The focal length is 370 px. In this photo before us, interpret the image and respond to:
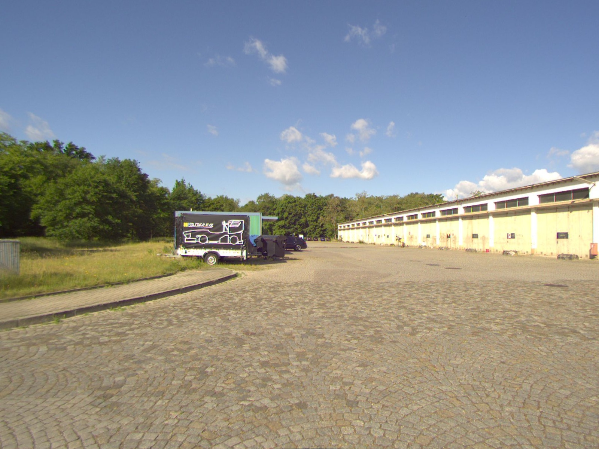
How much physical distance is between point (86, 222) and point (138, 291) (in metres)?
39.4

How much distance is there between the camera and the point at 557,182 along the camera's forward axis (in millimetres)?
27280

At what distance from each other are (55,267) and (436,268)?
14.1 metres

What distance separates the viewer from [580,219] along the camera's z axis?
2537 centimetres

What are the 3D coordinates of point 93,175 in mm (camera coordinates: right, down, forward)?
(-24048, -5534, 44130)

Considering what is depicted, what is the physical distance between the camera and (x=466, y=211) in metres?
40.3

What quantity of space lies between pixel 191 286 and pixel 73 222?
129 feet

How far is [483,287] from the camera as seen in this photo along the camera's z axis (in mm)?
10195

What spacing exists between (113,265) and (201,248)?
597 centimetres

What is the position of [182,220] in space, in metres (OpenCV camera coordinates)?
(-5.41, -0.17, 17.37)

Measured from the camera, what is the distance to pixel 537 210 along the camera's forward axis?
29574 millimetres

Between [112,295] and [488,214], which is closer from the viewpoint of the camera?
[112,295]

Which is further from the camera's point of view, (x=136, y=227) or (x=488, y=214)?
(x=136, y=227)

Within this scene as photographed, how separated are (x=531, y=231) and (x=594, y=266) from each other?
14.3 meters

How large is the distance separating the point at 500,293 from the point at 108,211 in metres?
47.7

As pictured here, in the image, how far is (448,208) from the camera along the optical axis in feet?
149

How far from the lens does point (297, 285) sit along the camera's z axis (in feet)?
35.5

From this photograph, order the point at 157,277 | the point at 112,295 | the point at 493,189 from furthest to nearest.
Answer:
1. the point at 493,189
2. the point at 157,277
3. the point at 112,295

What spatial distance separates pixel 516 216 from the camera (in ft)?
106

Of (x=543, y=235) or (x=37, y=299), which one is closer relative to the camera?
(x=37, y=299)

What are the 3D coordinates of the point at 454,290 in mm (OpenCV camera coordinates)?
(4100, 1677, 9570)

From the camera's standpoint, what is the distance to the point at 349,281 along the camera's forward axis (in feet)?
39.2

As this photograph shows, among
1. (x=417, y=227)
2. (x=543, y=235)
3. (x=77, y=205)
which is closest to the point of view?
(x=543, y=235)
